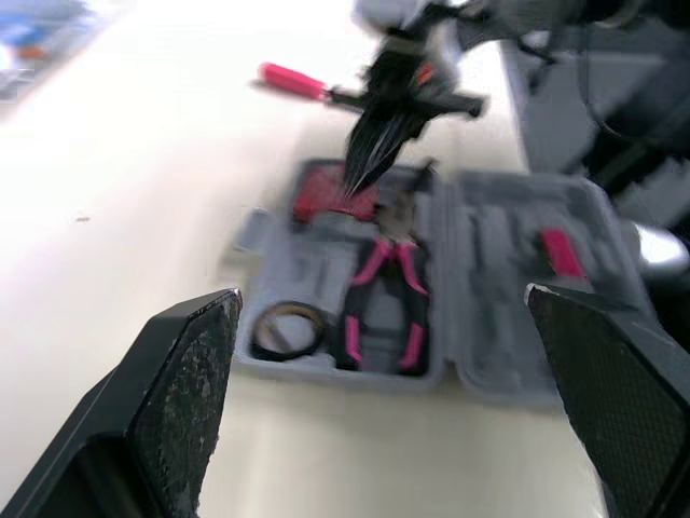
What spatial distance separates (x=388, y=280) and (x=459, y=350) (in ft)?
0.218

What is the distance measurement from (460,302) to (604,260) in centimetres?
10.7

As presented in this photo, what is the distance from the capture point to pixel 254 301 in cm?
26.8

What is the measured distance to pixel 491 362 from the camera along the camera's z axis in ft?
0.780

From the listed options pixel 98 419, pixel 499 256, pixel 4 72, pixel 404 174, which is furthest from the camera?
pixel 4 72

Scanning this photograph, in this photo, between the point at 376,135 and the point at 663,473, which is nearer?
the point at 663,473

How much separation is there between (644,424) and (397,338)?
19.2cm

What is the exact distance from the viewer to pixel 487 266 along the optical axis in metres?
0.291

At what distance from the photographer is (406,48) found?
257mm

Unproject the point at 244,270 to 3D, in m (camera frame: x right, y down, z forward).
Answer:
(-0.072, 0.007, 0.298)

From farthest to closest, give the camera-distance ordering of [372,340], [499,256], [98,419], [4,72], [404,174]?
[4,72], [404,174], [499,256], [372,340], [98,419]

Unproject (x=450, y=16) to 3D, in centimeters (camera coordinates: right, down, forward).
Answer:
(6.8, -15.9, 27.3)

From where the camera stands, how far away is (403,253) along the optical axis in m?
0.291

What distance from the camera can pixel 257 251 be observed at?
11.64 inches

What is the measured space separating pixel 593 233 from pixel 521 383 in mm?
140

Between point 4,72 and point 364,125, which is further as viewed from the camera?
point 4,72

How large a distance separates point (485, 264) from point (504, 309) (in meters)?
0.038

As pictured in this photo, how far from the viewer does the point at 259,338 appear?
0.850 feet

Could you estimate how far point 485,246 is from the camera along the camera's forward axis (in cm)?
30.2

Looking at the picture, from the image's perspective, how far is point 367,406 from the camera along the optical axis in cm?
23.6

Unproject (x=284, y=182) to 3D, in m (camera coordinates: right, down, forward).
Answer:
(-0.053, -0.066, 0.361)

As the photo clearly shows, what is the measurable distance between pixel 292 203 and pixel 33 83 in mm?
410

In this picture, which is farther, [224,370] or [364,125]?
[364,125]
